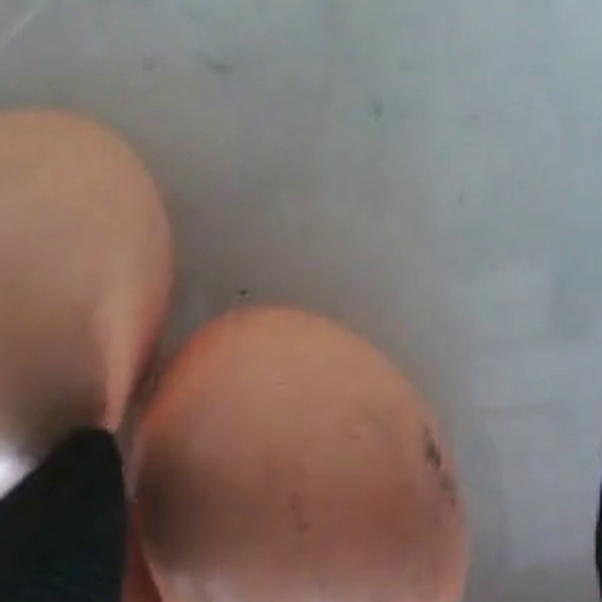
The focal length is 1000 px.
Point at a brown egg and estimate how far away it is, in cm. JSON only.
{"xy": [305, 536], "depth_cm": 11.6}
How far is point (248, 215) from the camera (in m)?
0.154
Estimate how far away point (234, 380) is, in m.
0.122
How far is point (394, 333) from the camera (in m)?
0.159
